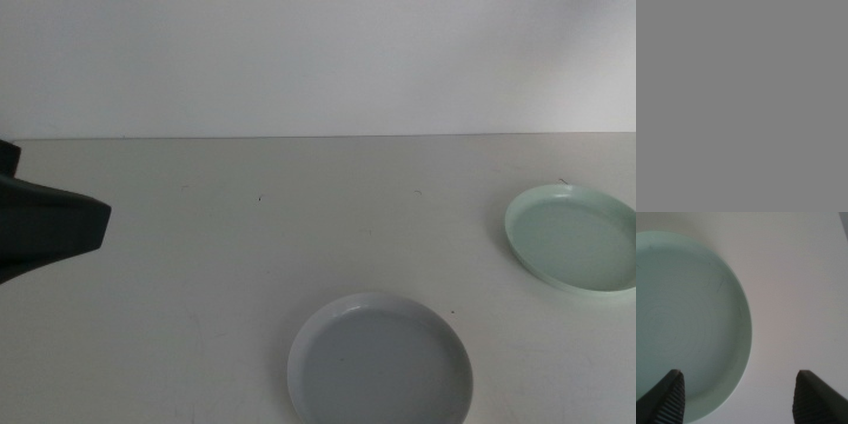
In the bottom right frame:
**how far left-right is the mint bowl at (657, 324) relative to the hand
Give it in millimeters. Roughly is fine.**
The lateral shift required before the jaws line up with the mint bowl at (657, 324) is 77 mm left.

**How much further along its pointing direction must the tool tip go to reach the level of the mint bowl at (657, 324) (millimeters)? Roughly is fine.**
The approach-axis offset between the TCP and the mint bowl at (657, 324) is 159 mm.

